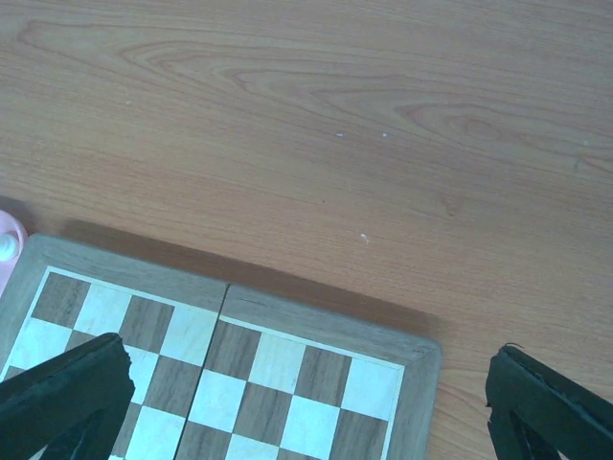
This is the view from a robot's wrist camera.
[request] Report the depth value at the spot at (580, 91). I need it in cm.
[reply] Close to 31.0 cm.
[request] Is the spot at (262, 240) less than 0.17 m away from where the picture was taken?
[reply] no
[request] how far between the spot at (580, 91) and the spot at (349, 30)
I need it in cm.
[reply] About 20.1 cm apart.
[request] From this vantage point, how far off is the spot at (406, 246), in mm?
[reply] 277 mm from the camera.
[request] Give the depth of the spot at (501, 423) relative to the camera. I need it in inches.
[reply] The depth is 3.3 in.
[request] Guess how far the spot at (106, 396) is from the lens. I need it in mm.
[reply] 83 mm.
